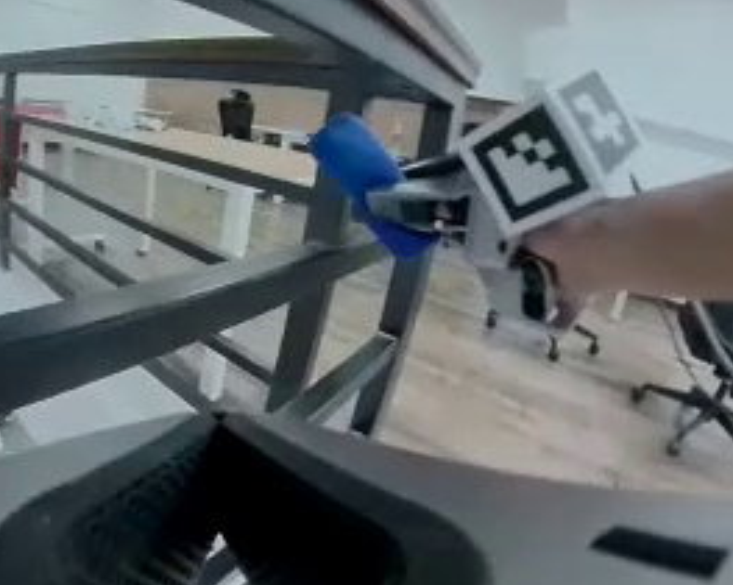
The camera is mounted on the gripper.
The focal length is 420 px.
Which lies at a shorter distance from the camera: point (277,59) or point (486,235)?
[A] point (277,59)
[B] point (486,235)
B
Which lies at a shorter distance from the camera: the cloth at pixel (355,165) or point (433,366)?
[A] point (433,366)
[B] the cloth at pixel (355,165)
B
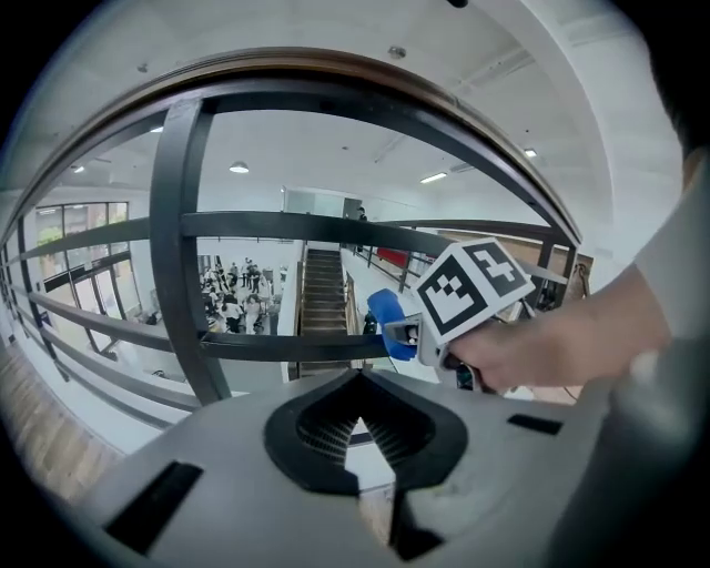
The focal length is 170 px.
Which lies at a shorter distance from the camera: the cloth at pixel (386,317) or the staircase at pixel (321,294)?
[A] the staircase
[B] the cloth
B
